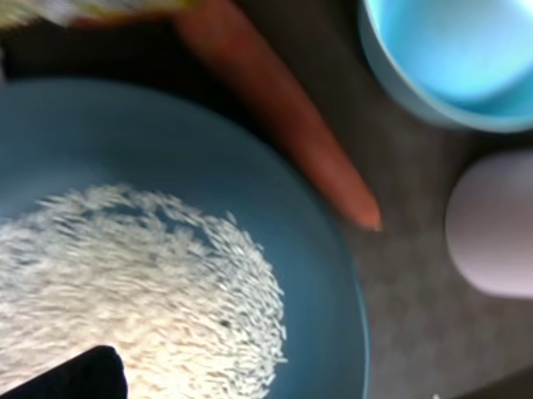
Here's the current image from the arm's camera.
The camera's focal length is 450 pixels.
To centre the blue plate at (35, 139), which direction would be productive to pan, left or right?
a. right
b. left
b
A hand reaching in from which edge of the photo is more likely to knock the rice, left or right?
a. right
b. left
b
